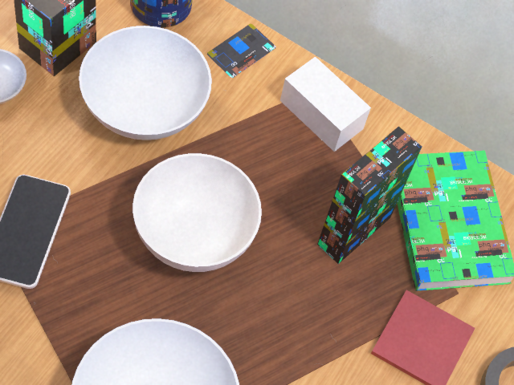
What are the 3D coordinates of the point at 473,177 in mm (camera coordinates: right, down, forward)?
(287, -20, 1566)

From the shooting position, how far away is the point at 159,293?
1.461 metres

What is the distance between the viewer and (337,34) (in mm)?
1970

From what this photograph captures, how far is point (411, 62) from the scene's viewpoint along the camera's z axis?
191.2 cm

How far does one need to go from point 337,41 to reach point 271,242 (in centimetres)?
58.0

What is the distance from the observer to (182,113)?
1.584m

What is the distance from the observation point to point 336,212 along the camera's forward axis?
1429 mm

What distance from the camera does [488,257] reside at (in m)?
1.509

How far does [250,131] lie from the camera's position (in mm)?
1593

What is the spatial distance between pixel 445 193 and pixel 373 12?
0.441 metres

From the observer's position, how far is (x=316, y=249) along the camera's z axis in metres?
1.516

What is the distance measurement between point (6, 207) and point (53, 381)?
0.236 meters

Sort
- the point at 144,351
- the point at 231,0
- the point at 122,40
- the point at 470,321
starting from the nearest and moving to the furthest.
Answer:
the point at 144,351 → the point at 470,321 → the point at 122,40 → the point at 231,0

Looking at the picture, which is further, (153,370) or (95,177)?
(95,177)

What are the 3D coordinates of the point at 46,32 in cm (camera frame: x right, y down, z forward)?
(-27.2, -20.7, 152.7)

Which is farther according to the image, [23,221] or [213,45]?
[213,45]

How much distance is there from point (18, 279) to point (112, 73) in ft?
1.066
